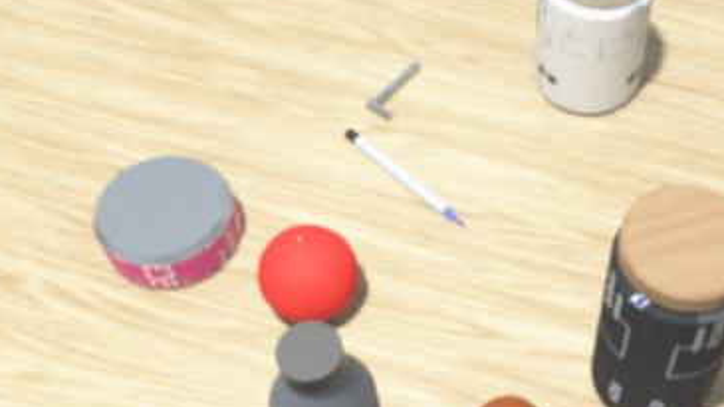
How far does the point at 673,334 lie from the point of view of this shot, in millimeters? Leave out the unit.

503

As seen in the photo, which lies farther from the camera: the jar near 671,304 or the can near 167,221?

can

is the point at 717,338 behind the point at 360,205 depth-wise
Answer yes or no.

no

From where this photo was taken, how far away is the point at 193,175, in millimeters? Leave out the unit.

698

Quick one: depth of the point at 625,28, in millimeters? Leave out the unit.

674

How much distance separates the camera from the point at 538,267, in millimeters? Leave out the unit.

673

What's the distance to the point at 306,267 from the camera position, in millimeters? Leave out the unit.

626

